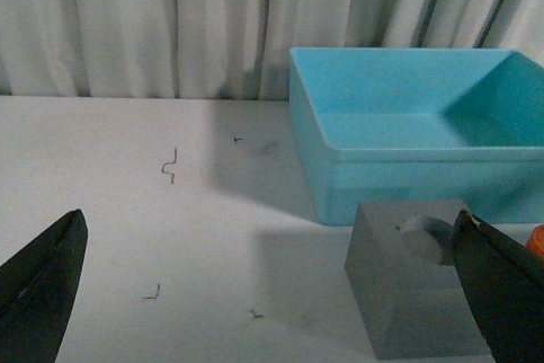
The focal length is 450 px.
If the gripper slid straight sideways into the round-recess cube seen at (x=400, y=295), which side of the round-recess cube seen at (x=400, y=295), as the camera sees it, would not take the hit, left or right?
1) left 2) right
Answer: 2
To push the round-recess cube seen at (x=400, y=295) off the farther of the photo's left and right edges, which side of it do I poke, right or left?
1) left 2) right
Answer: 2
